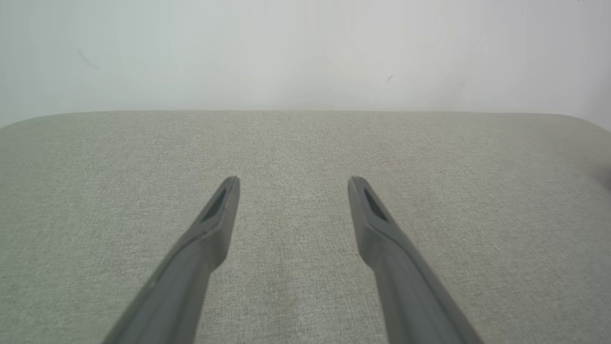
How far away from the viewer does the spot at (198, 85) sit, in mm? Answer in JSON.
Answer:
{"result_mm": 490}
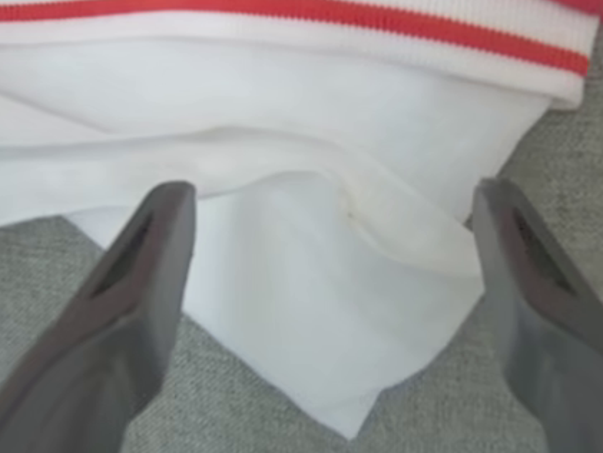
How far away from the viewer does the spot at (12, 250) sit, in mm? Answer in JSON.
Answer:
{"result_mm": 150}
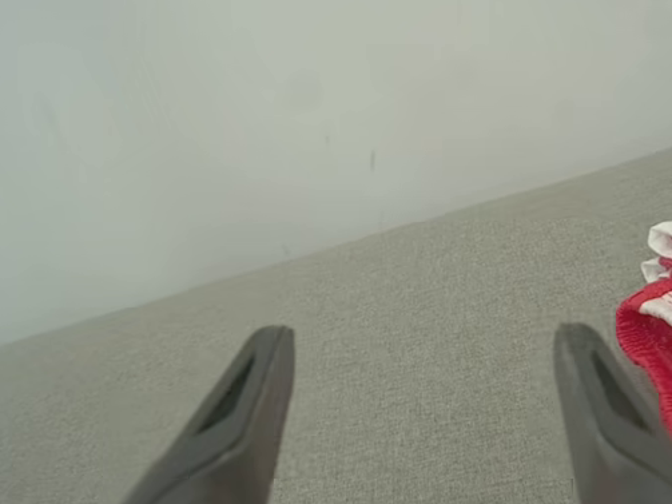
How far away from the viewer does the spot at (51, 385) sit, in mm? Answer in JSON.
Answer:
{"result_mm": 451}
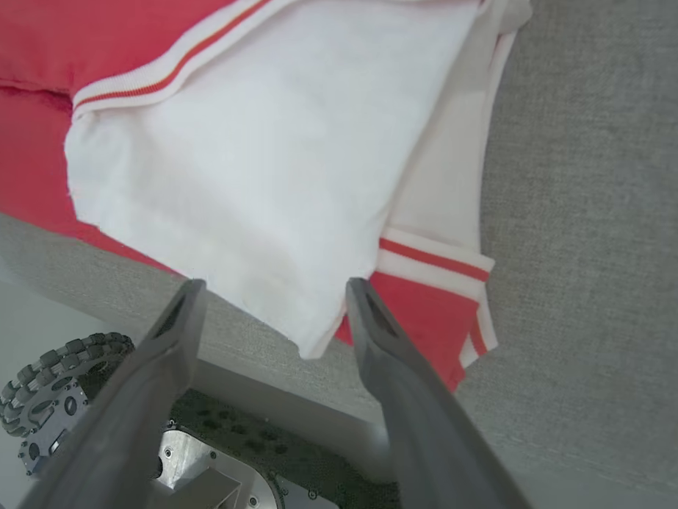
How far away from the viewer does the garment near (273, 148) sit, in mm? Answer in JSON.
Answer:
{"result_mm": 125}
